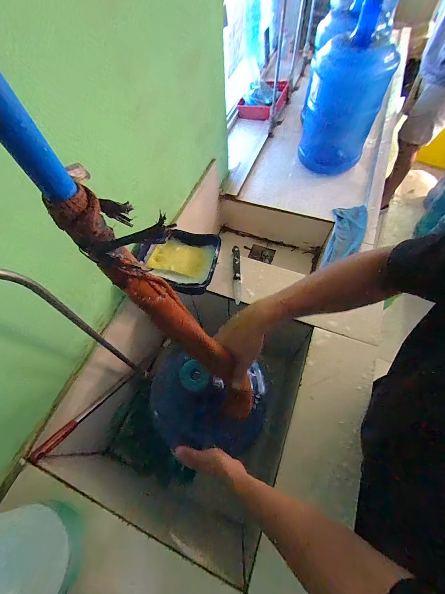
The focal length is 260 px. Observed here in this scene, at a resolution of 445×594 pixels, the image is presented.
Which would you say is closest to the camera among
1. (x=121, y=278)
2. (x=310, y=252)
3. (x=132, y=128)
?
(x=121, y=278)

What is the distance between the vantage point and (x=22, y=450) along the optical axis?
0.53 m

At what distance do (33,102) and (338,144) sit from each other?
1.16 metres

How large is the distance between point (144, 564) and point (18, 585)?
0.24 m

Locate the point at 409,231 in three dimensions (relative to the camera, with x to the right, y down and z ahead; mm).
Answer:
(1335, -470, 1927)

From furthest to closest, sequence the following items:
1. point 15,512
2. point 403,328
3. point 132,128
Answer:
point 132,128 → point 403,328 → point 15,512

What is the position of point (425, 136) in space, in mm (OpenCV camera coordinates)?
(1167, -924, 1549)

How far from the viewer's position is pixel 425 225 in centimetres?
159.8

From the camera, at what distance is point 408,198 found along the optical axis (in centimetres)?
199.2

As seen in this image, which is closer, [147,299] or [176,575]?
[147,299]

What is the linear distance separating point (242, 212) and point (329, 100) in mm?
490

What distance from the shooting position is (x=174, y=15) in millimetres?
692

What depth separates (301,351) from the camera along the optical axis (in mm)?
608

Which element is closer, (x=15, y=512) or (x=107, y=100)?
(x=15, y=512)

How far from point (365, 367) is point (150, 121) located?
3.603ft

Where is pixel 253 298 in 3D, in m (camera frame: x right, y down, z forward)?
(0.080, 0.004, 0.684)

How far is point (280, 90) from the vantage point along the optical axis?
4.681 ft

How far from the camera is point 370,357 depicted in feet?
1.95

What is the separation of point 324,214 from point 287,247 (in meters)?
0.98

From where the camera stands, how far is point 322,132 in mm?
1073

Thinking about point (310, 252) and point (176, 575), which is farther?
point (310, 252)

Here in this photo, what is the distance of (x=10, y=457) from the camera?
0.51 meters

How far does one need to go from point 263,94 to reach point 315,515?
1.70m
